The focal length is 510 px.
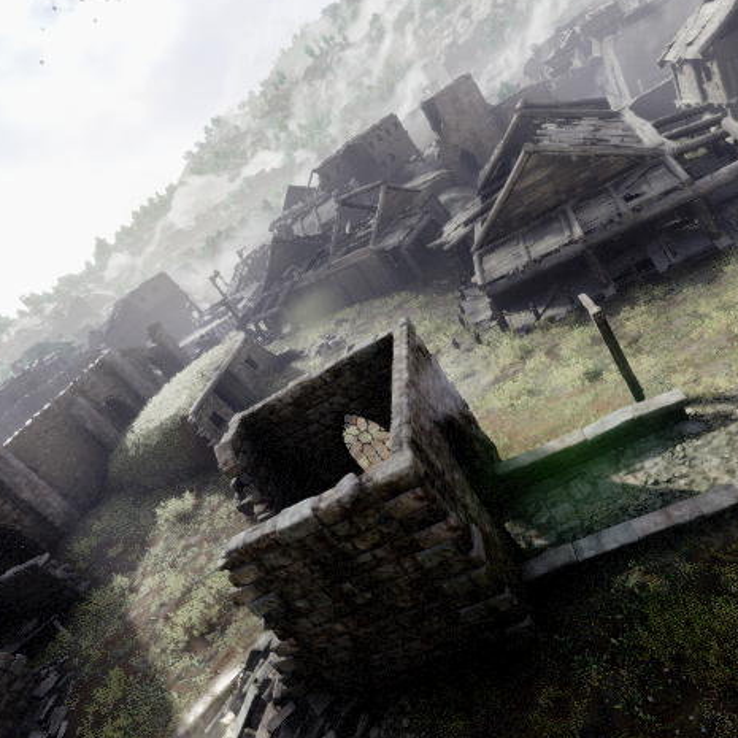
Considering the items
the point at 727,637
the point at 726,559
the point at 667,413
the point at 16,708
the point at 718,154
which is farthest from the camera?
the point at 718,154

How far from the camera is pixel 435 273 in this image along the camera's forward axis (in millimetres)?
34989

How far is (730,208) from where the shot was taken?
20467 mm

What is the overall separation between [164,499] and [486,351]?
612 inches

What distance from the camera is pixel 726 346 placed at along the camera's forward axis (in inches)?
559

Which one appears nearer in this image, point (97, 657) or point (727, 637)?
point (727, 637)

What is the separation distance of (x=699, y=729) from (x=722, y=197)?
21181 millimetres

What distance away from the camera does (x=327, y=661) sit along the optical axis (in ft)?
35.1

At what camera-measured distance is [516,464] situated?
13483 millimetres

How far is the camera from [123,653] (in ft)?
54.1

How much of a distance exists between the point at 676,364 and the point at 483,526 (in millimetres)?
9063

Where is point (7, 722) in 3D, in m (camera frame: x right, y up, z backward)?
(-10.27, -10.01, -14.95)

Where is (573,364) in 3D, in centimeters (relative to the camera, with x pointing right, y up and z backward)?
(747, 22, -1848)

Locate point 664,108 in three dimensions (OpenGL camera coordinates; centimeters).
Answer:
(2243, 1982, -3757)

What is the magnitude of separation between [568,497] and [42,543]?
23095 millimetres

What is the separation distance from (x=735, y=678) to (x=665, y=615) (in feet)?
3.49

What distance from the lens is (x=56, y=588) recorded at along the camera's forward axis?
19.8 meters

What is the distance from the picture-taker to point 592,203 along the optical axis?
21410 millimetres

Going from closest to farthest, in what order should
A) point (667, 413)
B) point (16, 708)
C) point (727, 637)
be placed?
1. point (727, 637)
2. point (667, 413)
3. point (16, 708)

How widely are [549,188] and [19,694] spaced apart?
26.1 m

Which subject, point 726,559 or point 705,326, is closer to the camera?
point 726,559

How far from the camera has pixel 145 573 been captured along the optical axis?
64.4 ft

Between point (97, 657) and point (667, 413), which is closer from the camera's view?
point (667, 413)
